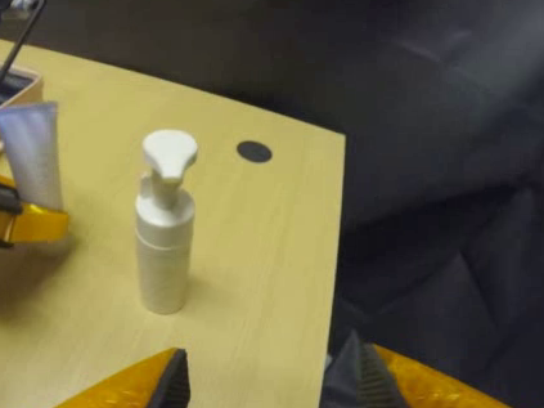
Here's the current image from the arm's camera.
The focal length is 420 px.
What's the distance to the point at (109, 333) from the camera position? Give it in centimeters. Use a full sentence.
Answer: The point at (109, 333) is at a depth of 35.4 centimeters.
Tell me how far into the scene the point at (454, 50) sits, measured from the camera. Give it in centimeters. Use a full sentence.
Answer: The point at (454, 50) is at a depth of 66.3 centimeters.
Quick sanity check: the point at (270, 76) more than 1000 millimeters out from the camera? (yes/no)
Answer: no
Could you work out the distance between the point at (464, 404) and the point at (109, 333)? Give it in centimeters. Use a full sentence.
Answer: The real-world distance between the point at (464, 404) and the point at (109, 333) is approximately 33.5 centimeters.
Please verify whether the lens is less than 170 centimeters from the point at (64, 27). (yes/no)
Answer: yes
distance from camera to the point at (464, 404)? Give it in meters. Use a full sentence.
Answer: Looking through the camera, the point at (464, 404) is about 0.099 meters away.
